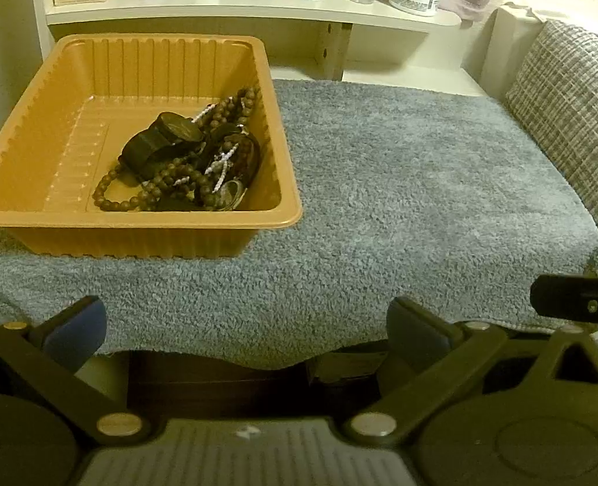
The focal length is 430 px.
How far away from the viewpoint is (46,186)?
30.7cm

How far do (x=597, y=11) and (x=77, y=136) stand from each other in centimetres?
86.5

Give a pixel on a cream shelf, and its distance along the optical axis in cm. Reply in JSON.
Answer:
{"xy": [246, 7], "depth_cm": 39.6}

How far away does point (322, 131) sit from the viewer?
419 mm

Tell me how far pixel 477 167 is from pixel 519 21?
0.296 metres

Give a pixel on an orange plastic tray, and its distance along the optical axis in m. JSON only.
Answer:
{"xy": [25, 175], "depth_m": 0.276}

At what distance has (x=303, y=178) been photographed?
0.368 metres

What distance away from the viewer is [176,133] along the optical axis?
317 millimetres

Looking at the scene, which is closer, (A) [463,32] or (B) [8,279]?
(B) [8,279]

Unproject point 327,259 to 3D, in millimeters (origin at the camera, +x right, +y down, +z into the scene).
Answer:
(21, 12, 313)

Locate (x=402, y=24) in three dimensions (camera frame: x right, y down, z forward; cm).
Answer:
(12.3, -24.2, 43.6)

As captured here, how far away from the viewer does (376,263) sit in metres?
0.318

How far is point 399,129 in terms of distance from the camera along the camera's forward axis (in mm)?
444

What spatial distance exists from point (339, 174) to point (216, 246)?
5.70 inches

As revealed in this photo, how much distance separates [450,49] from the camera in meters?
0.570

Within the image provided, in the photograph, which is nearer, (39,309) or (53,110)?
(39,309)

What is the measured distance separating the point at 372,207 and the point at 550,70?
326mm

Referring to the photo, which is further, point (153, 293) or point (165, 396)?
point (165, 396)

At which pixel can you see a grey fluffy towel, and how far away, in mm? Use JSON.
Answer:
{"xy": [404, 199], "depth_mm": 369}

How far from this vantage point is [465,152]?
434 millimetres
